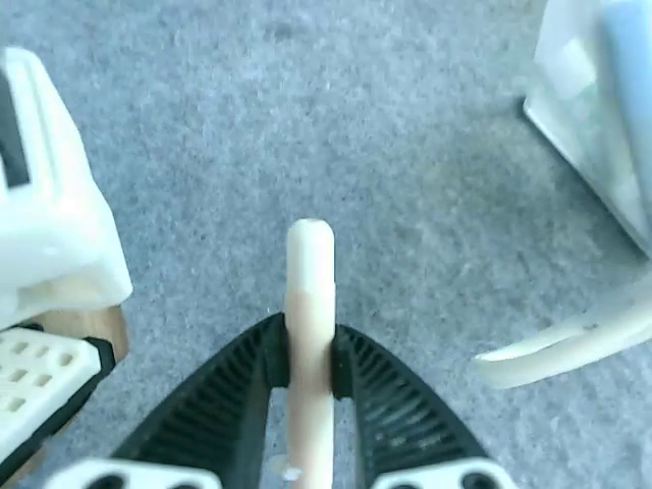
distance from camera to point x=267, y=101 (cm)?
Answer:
about 24.9 centimetres
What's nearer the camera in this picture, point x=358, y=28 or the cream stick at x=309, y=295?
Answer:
the cream stick at x=309, y=295
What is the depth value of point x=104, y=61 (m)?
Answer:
about 0.242 metres
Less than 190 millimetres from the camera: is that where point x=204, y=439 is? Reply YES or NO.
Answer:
YES
